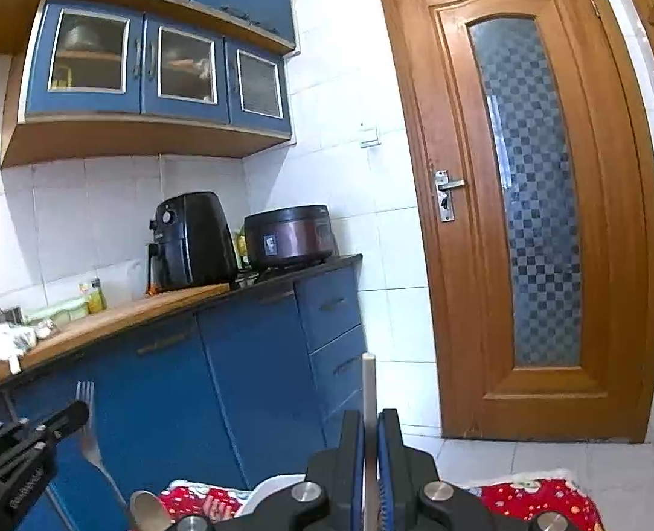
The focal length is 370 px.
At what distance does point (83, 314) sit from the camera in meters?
0.888

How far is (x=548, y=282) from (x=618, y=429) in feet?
2.116

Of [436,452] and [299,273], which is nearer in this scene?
[299,273]

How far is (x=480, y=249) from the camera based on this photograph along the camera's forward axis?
3.891ft

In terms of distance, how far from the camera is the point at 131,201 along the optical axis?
118.5 cm

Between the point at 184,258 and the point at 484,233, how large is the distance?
948 mm

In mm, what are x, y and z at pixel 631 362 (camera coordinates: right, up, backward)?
(1049, -294, -927)

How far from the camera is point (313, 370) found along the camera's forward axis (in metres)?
1.158

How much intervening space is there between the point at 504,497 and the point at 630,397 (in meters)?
1.089

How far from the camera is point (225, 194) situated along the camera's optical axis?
158.2 cm

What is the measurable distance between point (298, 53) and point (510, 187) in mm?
1066

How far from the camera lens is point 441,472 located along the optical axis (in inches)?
44.93

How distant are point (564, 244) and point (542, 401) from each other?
0.579 m

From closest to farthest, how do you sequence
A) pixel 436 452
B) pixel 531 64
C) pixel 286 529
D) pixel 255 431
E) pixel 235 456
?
pixel 286 529 < pixel 235 456 < pixel 255 431 < pixel 531 64 < pixel 436 452

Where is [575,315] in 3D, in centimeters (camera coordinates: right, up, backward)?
(84.0, -14.3, -104.5)

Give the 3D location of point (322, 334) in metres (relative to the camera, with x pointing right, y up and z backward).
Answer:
(-0.015, -0.230, -1.222)

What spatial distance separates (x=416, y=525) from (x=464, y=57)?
1.397 m

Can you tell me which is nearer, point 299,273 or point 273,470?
point 273,470

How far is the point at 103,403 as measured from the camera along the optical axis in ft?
1.871

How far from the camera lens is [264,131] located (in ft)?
4.485

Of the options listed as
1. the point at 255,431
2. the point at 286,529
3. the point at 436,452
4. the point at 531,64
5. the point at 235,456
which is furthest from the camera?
the point at 436,452

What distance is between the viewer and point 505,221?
113.4 centimetres

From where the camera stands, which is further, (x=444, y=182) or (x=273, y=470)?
(x=444, y=182)
